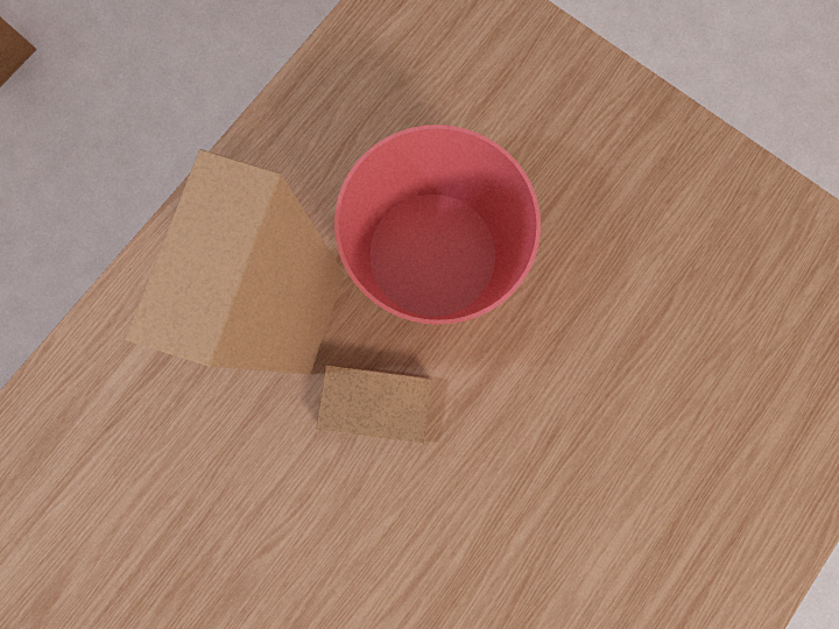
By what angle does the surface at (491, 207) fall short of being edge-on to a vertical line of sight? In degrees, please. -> 10
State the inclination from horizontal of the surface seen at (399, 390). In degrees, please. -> 0
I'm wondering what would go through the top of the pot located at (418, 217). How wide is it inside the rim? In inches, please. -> 6
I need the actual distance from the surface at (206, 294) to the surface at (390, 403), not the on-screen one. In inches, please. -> 10
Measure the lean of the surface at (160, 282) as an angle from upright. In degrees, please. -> 90
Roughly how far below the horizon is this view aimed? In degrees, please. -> 82
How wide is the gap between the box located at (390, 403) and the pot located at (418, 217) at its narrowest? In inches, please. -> 2
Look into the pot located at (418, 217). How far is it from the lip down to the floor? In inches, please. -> 4
